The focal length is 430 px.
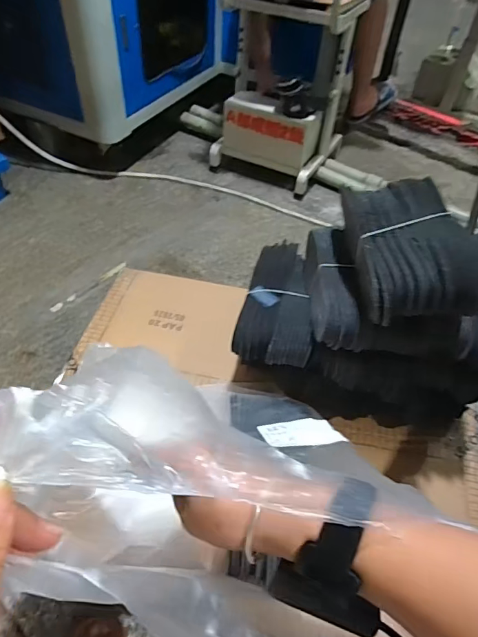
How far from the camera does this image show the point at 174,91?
1756 mm

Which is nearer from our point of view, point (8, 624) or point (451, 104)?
point (8, 624)

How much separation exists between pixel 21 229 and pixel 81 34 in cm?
63.2

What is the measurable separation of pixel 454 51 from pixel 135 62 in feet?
5.41

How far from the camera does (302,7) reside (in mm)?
1296

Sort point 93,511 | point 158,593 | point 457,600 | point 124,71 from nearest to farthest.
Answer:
point 457,600 < point 158,593 < point 93,511 < point 124,71

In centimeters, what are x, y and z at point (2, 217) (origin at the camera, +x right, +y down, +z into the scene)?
(-81.6, -34.8, 147.6)

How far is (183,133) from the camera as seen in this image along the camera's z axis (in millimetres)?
1972

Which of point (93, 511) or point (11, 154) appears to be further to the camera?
point (11, 154)

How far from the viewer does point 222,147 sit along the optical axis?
168.4 centimetres

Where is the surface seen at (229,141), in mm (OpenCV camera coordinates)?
(-39, -691, 1669)

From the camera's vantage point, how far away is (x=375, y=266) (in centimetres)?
43.0

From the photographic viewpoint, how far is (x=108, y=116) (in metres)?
1.48

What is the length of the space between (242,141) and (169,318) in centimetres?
115.9

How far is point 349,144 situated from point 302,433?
187.0cm

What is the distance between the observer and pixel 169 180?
1649 mm

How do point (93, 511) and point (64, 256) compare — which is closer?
point (93, 511)

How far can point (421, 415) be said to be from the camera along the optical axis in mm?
568

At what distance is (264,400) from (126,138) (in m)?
1.38

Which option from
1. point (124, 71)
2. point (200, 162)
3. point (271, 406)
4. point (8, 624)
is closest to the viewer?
point (271, 406)

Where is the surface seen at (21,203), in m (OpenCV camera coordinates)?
(-0.780, -0.413, 1.532)

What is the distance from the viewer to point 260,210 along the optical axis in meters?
1.56

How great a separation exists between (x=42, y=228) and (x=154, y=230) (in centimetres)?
37.1
